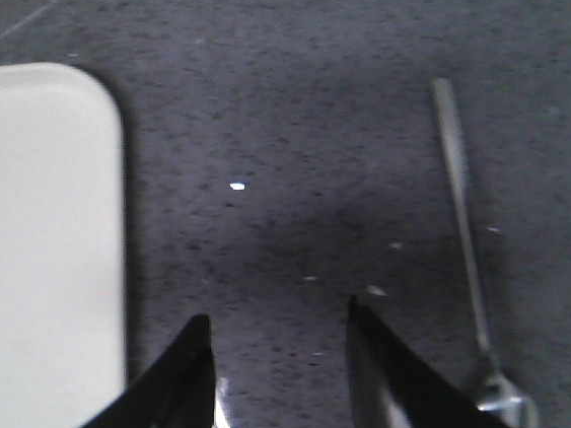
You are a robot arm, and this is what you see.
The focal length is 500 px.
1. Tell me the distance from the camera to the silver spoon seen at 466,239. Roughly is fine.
About 23 centimetres.
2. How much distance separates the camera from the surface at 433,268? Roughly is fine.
About 23 centimetres.
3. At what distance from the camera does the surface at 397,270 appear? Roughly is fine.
About 23 centimetres.
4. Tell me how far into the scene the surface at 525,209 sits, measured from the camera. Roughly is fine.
About 24 centimetres.
